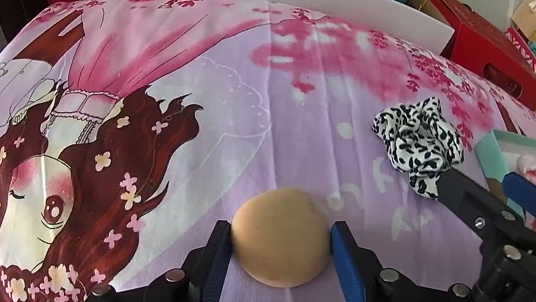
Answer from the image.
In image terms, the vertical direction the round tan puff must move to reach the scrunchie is up.
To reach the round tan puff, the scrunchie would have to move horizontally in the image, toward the left.
